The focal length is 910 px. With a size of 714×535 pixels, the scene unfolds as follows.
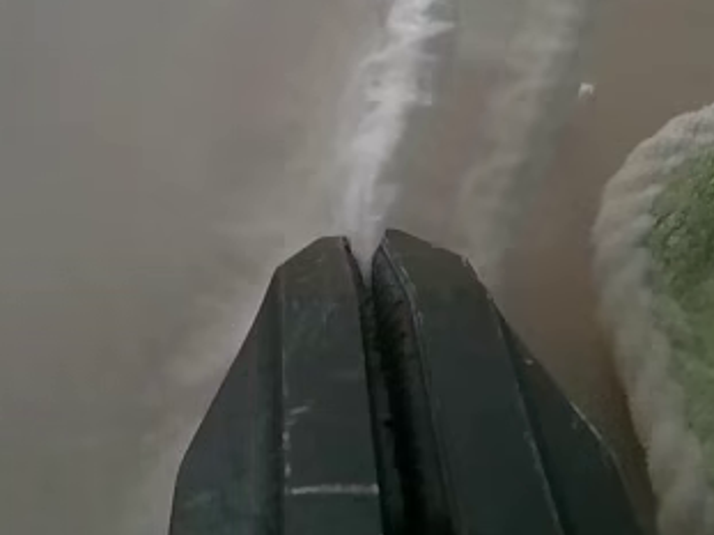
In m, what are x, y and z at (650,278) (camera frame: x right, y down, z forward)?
(0.043, 0.001, 0.137)

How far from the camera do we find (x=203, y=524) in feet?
0.206

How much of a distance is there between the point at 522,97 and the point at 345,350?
0.064m

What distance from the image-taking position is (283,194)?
122 millimetres

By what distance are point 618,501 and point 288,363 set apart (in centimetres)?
2.6

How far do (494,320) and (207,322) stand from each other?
0.046 meters

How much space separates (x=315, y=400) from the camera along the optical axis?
0.068 m

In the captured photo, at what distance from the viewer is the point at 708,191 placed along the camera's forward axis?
0.461 feet

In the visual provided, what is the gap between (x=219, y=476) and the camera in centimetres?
6.6

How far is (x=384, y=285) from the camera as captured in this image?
0.281 ft

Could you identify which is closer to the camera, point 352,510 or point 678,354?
point 352,510

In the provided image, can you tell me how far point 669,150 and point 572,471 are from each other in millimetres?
89

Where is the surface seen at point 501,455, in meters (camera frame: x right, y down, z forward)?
(0.010, 0.013, 0.065)

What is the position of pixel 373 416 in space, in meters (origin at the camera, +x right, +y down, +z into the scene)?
(0.001, 0.011, 0.068)

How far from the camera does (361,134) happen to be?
4.13 inches

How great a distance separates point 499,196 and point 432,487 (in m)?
0.063

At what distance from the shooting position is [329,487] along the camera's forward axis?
2.43 inches

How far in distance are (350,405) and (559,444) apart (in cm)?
1.6

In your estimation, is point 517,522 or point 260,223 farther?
point 260,223

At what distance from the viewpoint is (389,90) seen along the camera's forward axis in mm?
105
